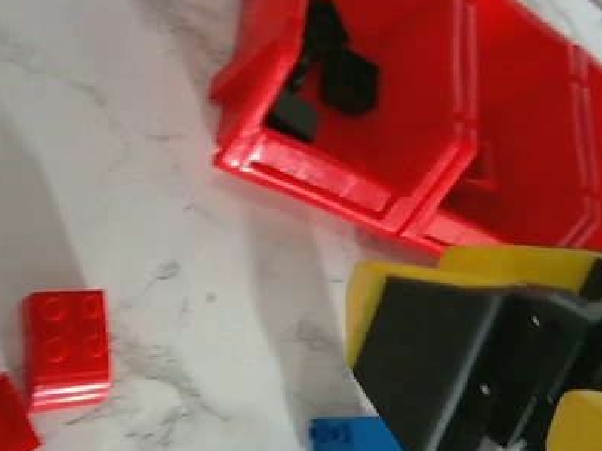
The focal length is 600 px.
As far as I can tell, the red bins at <367, 180> are 0.331 meters from the camera.
As far as I can tell, pixel <515, 56> is 0.450 meters from the camera.
As far as I can tell, pixel <31, 140> is 0.268 meters from the camera.
As far as I can tell, pixel <68, 428> is 0.245 meters from the camera.
As far as I can tell, pixel <601, 85> is 0.476 meters from the camera.
As far as I can tell, pixel <498, 259> is 0.259 meters from the camera.
Of pixel <199, 291> and pixel <33, 356>, nearest the camera position is pixel <33, 356>.
